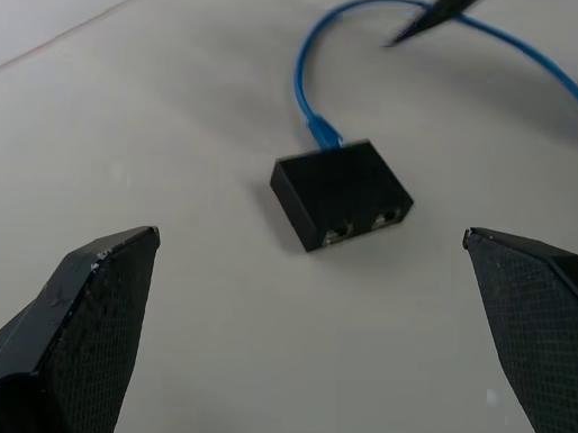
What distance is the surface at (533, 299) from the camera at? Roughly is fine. Roughly 0.08 m.
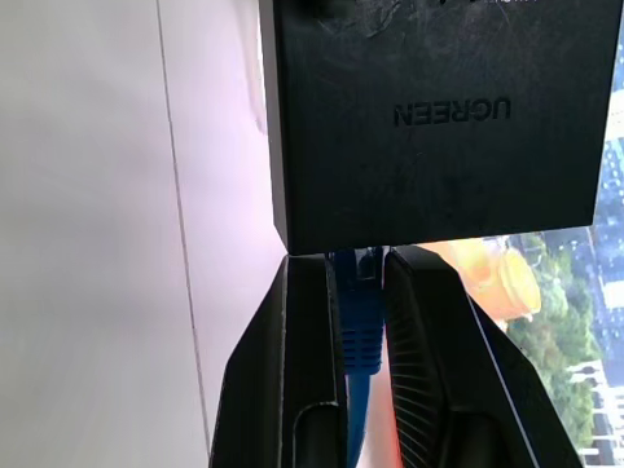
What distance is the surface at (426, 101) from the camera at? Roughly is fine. Roughly 0.08 m.
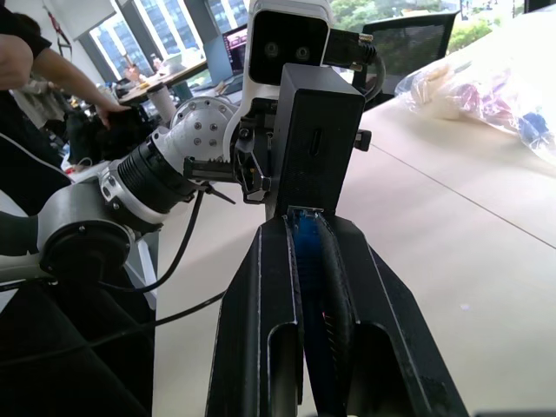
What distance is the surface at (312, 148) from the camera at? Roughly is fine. Roughly 0.10 m.
